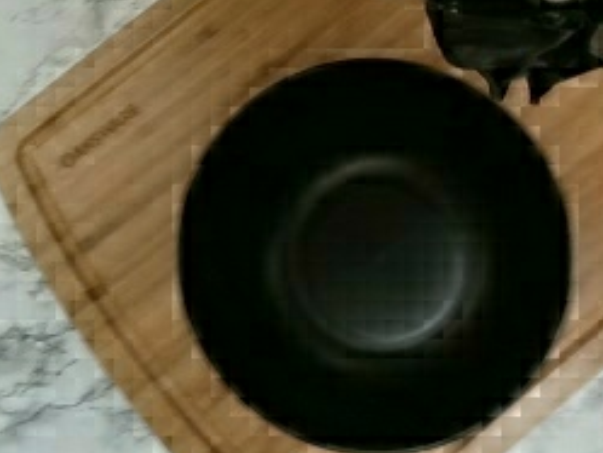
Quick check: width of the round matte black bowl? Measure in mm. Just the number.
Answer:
165
